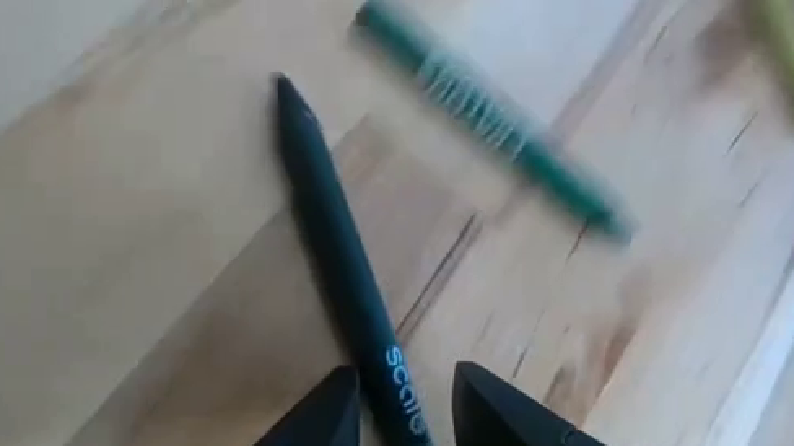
Prompt: Reply with right or left: which side of the dark pen at [344, 261] is the teal pencil at [490, 122] on in the image?
Response: Right.

Prompt: which way does the teal pencil at [490, 122] move in the image to get to the dark pen at [344, 261], up or down?
Response: Down.

Prompt: Is 110 millimeters forward too far, in the sense that the gripper's fingertips would go past the teal pencil at [490, 122]? (Y/N)
Response: Y.

